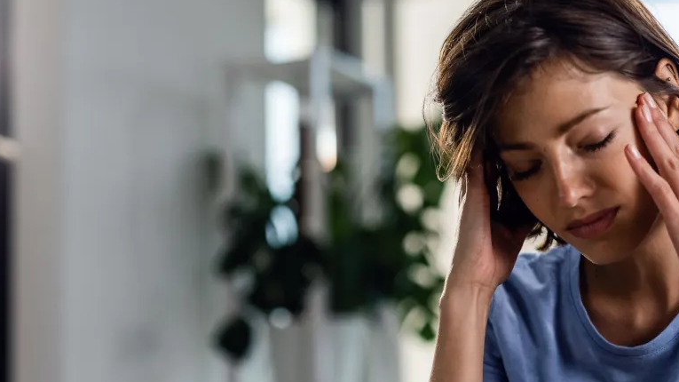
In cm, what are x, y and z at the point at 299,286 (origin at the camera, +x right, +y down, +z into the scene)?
(-11, 25, 264)

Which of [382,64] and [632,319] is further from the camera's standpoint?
[382,64]

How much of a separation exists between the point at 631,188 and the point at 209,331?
6.66 feet

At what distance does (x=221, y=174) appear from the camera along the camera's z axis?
2848mm

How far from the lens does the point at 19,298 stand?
232 centimetres

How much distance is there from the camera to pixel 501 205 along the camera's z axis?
116 cm

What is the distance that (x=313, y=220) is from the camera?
275 cm

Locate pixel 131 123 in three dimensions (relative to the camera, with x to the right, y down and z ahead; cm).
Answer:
(-54, -17, 257)

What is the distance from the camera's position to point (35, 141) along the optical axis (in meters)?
2.33

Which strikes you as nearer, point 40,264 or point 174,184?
point 40,264

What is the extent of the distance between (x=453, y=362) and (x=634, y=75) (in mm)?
353

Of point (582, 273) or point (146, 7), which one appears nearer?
point (582, 273)

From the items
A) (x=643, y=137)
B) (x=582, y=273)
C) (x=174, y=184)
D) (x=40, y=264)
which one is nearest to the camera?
(x=643, y=137)

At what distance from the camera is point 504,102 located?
0.99 metres

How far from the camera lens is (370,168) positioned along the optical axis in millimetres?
3658

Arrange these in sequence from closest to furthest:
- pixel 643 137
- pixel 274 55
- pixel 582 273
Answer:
pixel 643 137 → pixel 582 273 → pixel 274 55

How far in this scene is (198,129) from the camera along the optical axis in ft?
9.43

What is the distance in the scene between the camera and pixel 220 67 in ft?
9.81

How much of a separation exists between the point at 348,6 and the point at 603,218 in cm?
313

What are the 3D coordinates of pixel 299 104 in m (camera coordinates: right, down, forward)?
(-0.14, -0.30, 3.49)

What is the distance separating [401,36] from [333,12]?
294 millimetres

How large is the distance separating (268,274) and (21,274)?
64 cm

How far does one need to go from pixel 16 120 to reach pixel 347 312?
1.01m
